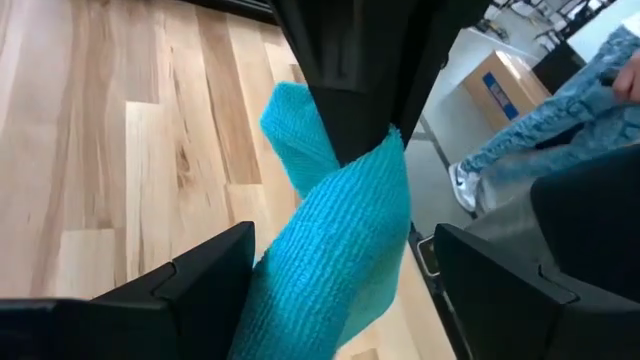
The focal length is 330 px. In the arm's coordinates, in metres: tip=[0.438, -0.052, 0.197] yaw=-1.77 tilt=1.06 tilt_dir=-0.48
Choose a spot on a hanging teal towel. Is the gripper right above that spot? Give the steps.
Hanging teal towel: at (340, 251)
Going straight down, the gripper lands at: (352, 239)
Error right in the image ≈ -0.014 m
Error up in the image ≈ -0.015 m
Image right, in the arm's axes = (cos(yaw), sin(yaw)) = (cos(-1.77), sin(-1.77)) = (-0.198, -0.980)
Image up, in the arm's axes = (-sin(yaw), cos(yaw)) = (0.980, -0.198)
Move = error right * image right + error up * image up = -0.014 * (-0.198, -0.980) + (-0.015) * (0.980, -0.198) = (-0.012, 0.017) m
New position = tip + move = (0.438, -0.052) + (-0.012, 0.017) = (0.426, -0.035) m
Distance to move = sqrt((-0.012)^2 + 0.017^2) = 0.021 m
Lined up (within 0.02 m)? 0.021 >= 0.02, so no
